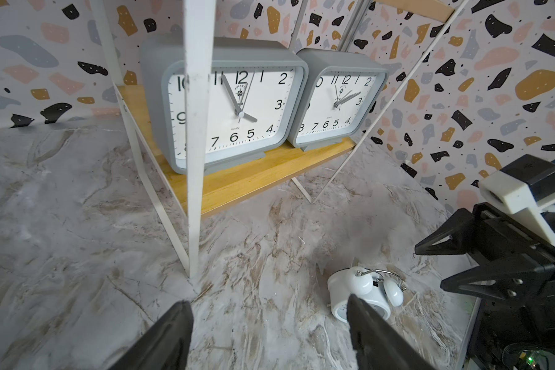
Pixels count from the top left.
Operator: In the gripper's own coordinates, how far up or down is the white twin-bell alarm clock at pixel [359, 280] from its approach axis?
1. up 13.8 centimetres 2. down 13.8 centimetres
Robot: 2. down 13.8 centimetres
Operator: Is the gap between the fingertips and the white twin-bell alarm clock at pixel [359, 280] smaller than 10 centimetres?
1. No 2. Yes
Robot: 1. No
